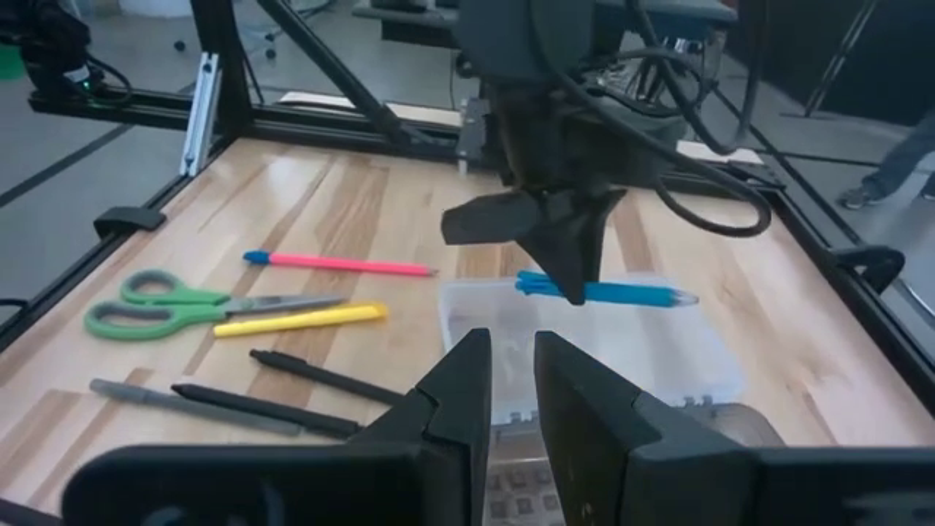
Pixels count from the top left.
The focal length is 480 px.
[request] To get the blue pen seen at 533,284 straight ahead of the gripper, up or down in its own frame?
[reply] Down.
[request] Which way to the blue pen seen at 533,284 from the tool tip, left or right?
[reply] Right.
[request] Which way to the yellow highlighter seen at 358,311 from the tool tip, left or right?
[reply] Left.
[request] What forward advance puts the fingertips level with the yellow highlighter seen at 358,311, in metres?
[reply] 0.264 metres.
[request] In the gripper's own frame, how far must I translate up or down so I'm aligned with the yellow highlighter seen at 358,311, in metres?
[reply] 0.121 metres down.
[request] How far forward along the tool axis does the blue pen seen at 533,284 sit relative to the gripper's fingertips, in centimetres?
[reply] 24.0 centimetres.
